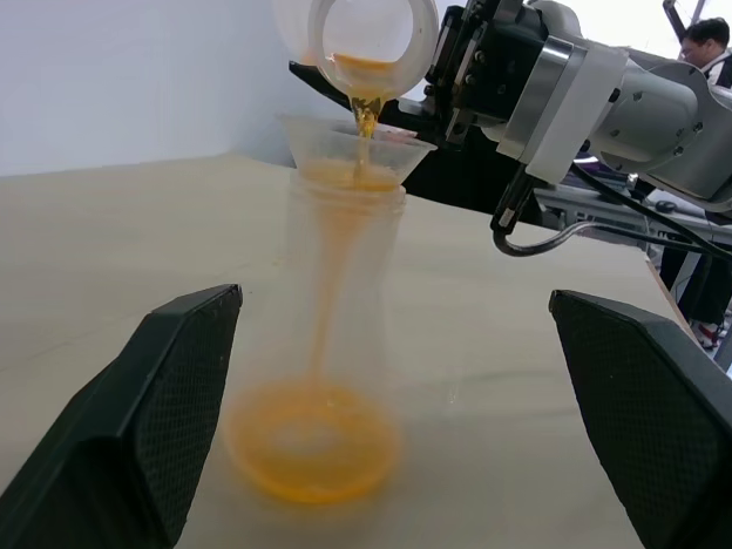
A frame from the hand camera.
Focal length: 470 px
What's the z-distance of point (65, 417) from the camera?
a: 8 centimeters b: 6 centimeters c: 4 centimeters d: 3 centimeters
b
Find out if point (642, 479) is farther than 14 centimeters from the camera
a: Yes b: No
b
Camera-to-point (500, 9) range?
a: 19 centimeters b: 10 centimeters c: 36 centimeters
a
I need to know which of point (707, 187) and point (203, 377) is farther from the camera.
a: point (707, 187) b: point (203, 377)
a
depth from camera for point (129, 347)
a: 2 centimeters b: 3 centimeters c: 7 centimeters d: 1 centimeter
c
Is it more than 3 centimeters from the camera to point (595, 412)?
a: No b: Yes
b
